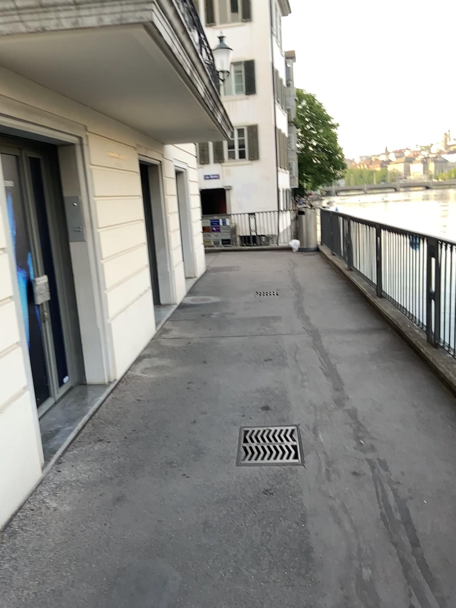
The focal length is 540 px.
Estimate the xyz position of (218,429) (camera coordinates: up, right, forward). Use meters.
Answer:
(-0.89, -0.06, 3.81)

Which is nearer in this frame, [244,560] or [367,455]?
[244,560]

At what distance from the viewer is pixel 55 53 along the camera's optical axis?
9.32 feet

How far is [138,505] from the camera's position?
9.54ft

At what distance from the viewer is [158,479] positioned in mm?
3164

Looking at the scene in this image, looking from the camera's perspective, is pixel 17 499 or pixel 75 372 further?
pixel 75 372

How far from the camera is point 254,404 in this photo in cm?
422

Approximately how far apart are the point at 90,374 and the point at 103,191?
1664mm

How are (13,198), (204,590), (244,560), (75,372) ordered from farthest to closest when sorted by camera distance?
(75,372) > (13,198) > (244,560) > (204,590)

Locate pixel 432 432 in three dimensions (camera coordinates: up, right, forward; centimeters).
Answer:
(-85, 135, 353)

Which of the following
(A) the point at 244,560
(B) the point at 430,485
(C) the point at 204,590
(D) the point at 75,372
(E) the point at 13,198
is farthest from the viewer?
(D) the point at 75,372

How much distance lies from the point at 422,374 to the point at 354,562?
2.54 meters

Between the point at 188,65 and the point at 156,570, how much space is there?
3.02 metres

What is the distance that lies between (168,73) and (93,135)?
1370 mm

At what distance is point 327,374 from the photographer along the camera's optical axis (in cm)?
474

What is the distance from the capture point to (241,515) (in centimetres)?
277

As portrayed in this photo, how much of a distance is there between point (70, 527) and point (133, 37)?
252 cm

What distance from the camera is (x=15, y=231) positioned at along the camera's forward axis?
10.6 ft

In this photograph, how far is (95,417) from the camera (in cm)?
412

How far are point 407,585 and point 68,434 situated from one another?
2.46 meters

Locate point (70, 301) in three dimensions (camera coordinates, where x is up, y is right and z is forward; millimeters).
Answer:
(20, -1369, 4680)

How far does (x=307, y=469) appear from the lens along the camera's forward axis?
3.18m

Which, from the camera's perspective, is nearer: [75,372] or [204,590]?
[204,590]
